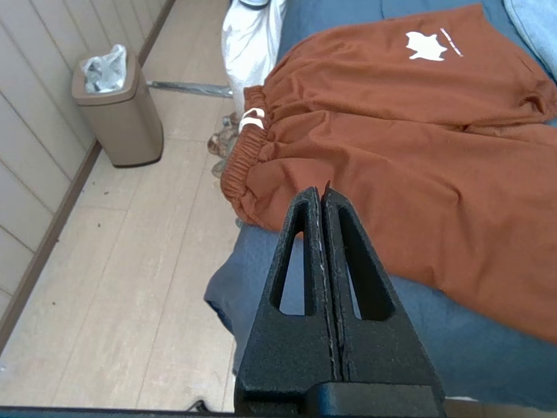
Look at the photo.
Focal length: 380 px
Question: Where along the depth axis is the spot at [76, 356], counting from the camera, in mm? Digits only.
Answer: 957

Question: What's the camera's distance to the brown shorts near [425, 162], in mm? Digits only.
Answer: 470

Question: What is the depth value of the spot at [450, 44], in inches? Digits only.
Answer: 24.1

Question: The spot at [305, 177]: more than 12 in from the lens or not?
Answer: yes

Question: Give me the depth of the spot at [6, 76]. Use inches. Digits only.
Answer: 36.4

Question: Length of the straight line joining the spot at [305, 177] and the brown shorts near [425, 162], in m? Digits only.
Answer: 0.152

